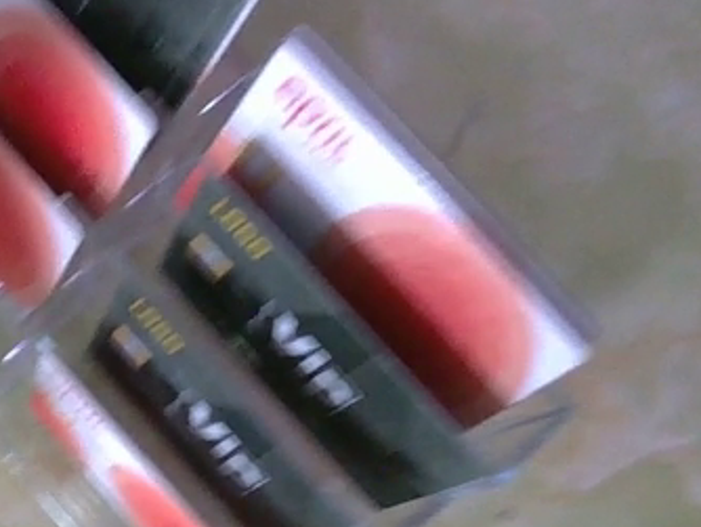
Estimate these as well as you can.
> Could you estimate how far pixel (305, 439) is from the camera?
About 208 millimeters
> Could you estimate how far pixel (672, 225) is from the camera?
About 309 millimeters
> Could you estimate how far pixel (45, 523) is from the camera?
About 235 millimeters
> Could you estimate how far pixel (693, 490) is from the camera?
About 285 millimeters
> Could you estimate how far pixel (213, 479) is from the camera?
About 214 millimeters
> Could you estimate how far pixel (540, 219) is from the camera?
About 297 millimeters
